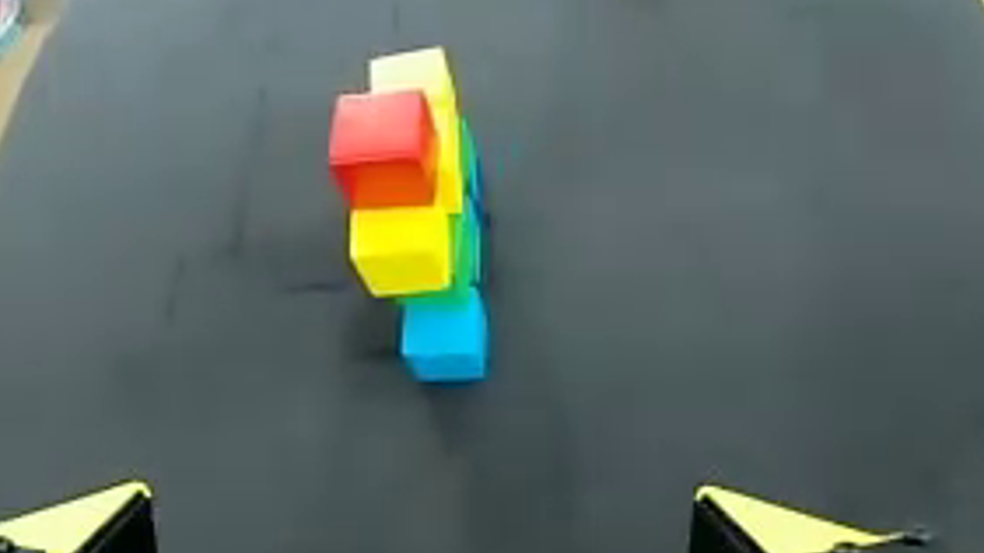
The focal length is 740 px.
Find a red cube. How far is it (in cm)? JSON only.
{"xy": [379, 127], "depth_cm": 24.1}
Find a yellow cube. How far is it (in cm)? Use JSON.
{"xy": [397, 246], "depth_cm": 25.0}
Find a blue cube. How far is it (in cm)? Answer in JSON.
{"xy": [442, 327], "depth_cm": 29.4}
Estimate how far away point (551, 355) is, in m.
0.310
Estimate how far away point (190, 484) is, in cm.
31.2
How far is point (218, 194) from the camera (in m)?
0.401
